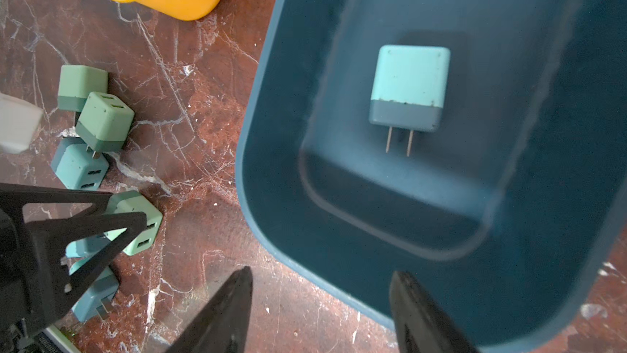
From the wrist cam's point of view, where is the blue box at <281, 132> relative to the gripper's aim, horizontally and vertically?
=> Left by 27 mm; up by 18 mm.
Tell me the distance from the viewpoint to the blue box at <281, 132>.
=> 167 mm.
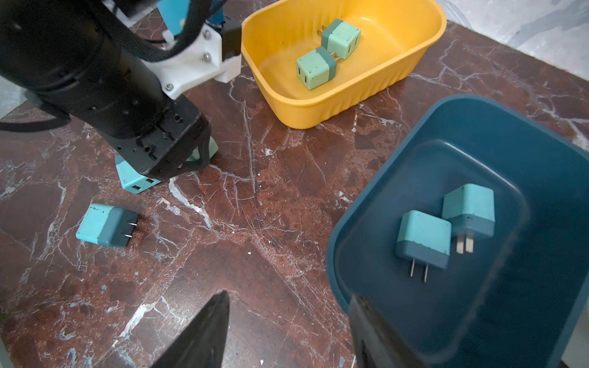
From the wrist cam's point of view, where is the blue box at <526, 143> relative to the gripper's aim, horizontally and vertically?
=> Right by 241 mm; up by 30 mm.
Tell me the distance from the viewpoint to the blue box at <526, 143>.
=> 210 mm.
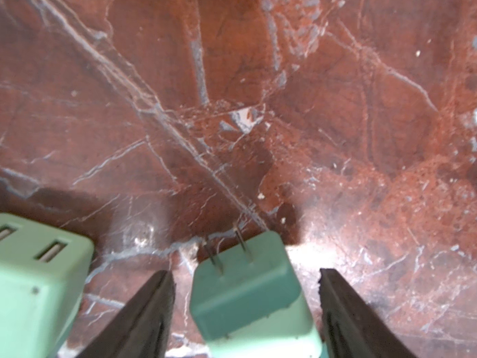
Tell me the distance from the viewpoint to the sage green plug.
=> 82 mm.
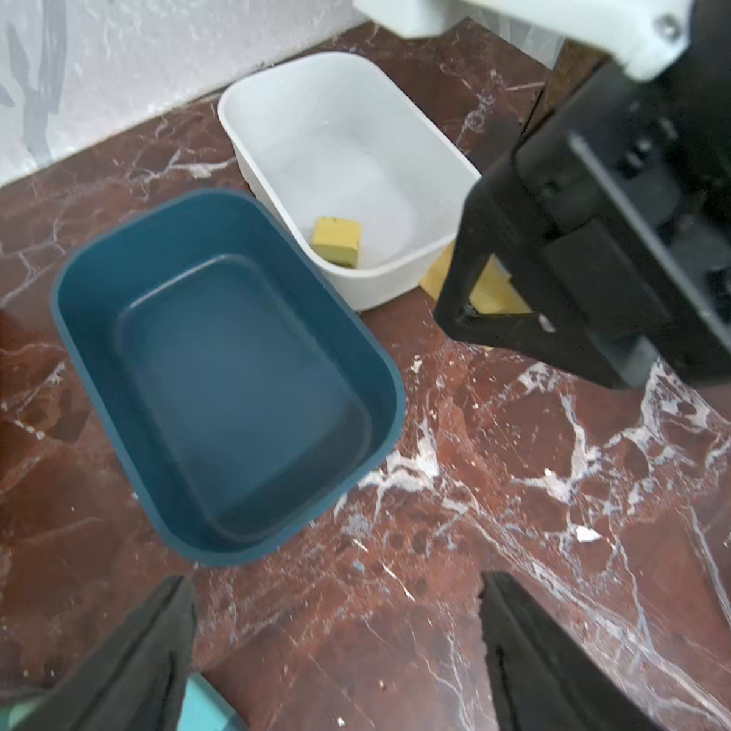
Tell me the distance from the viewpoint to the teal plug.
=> 217 mm.
